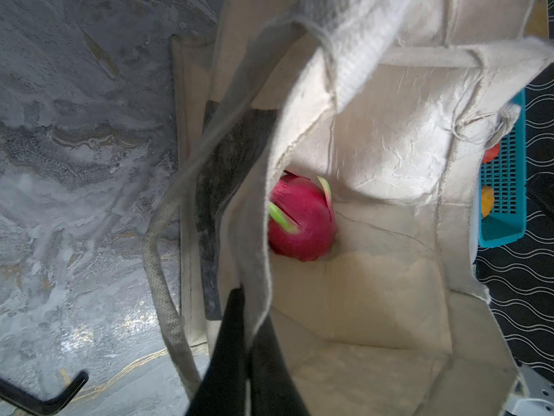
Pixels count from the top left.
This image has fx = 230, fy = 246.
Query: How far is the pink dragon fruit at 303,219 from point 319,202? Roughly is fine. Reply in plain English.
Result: From the pink dragon fruit at 303,219 to point 319,202 it is 27mm.
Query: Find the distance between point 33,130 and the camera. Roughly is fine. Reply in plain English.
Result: The camera sees point 33,130 at a depth of 195mm.
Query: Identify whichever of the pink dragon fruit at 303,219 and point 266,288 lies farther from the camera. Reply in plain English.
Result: In this photo, of the pink dragon fruit at 303,219 and point 266,288, the more distant one is the pink dragon fruit at 303,219.
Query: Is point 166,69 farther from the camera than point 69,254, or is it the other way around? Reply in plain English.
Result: Depth comparison of point 166,69 and point 69,254: the farther is point 166,69.
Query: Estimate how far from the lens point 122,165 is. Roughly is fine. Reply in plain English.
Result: Seen from the camera, point 122,165 lies at a depth of 236mm.
